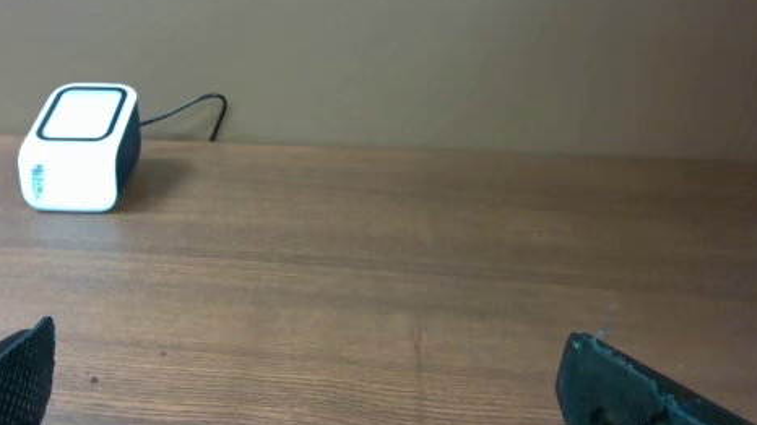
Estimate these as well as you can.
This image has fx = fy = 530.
Operator: Are the gripper fingertips closer than 66 cm to the white barcode scanner?
[A] Yes
[B] No
Robot: A
